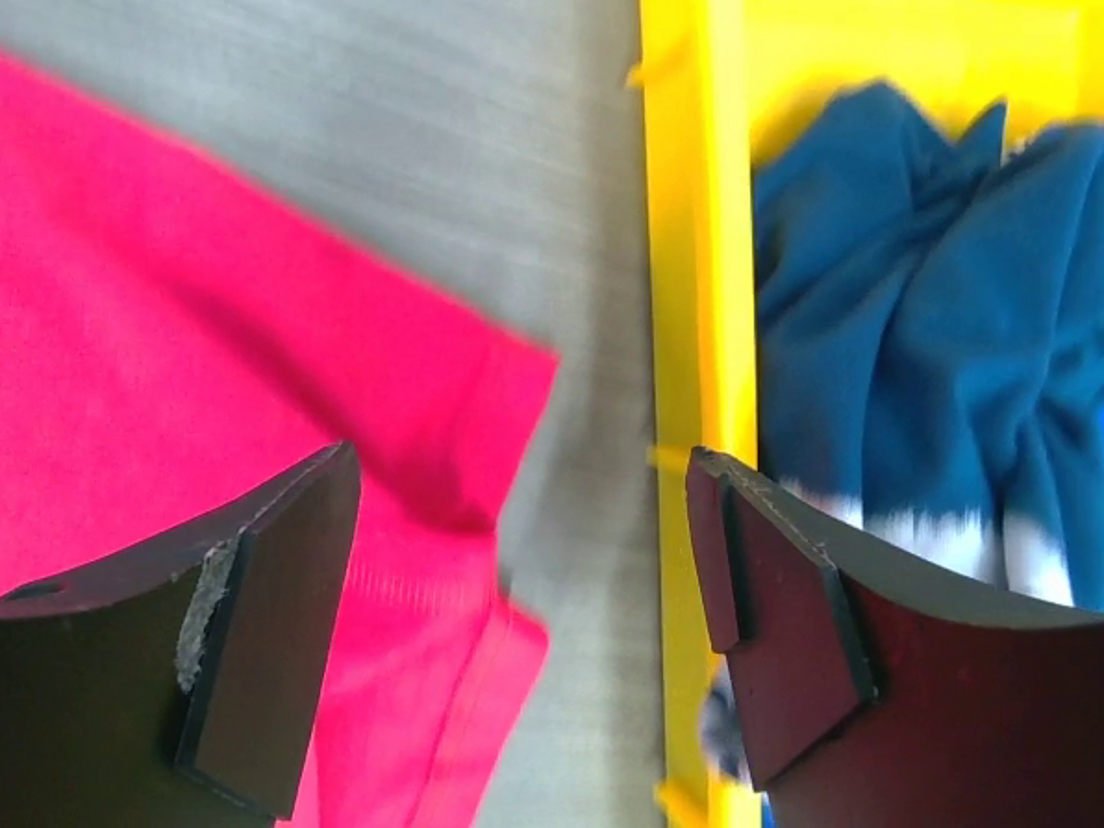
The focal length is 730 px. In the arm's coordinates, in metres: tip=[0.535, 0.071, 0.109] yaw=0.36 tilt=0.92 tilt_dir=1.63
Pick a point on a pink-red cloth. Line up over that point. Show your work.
Pink-red cloth: pixel (162, 336)
Spot straight below the gripper: (431, 435)
Offset right in the picture ≈ -0.077 m
Offset up in the picture ≈ 0.029 m
Picture right, in the arm's axes = (cos(yaw), sin(yaw)) = (cos(0.36), sin(0.36)) = (0.936, 0.352)
Picture up, in the arm's axes = (-sin(yaw), cos(yaw)) = (-0.352, 0.936)
Move = offset right · picture right + offset up · picture up = -0.077 · (0.936, 0.352) + 0.029 · (-0.352, 0.936) = (-0.082, 0.000) m
Target = tip + move = (0.535, 0.071) + (-0.082, 0.000) = (0.453, 0.071) m
Length of the move = √((-0.082)² + 0.000²) = 0.082 m
Lined up before moving (within 0.02 m)? 0.082 ≥ 0.02, so no
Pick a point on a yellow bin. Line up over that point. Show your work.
Yellow bin: pixel (760, 26)
Spot straight below the gripper: (431, 435)
Offset right in the picture ≈ 0.118 m
Offset up in the picture ≈ 0.146 m
Picture right, in the arm's axes = (cos(yaw), sin(yaw)) = (cos(0.36), sin(0.36)) = (0.936, 0.352)
Picture up, in the arm's axes = (-sin(yaw), cos(yaw)) = (-0.352, 0.936)
Move = offset right · picture right + offset up · picture up = 0.118 · (0.936, 0.352) + 0.146 · (-0.352, 0.936) = (0.059, 0.178) m
Target = tip + move = (0.535, 0.071) + (0.059, 0.178) = (0.594, 0.249) m
Length of the move = √(0.059² + 0.178²) = 0.188 m
Lined up before moving (within 0.02 m)? 0.188 ≥ 0.02, so no
